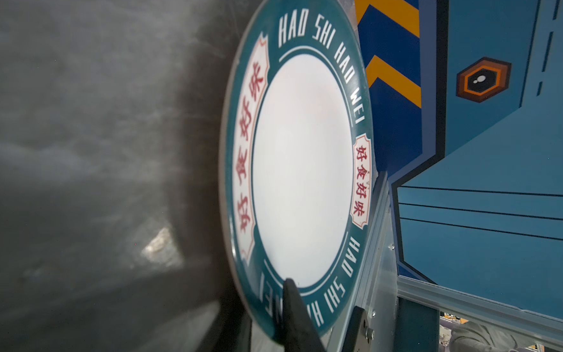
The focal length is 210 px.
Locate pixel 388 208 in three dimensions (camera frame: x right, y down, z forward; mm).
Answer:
(189, 54, 400)

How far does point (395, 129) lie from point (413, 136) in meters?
0.026

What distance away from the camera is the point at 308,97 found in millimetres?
131

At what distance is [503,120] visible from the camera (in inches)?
10.72

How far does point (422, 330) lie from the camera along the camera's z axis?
48.0 centimetres

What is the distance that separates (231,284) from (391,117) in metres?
0.321

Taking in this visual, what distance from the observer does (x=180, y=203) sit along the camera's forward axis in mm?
71

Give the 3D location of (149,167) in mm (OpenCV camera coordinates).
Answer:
(-40, -3, 62)

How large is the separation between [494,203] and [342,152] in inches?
12.00

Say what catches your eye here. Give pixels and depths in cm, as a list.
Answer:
- green-rimmed plate (300,166): 12.6 cm

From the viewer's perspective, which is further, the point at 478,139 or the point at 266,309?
the point at 478,139

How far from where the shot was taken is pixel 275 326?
8.8 cm

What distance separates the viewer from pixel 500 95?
261mm

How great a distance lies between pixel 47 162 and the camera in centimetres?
4.4

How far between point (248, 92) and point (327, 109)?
3.60 inches

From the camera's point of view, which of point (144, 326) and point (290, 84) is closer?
point (144, 326)

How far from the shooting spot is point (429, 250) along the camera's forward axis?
0.440 m
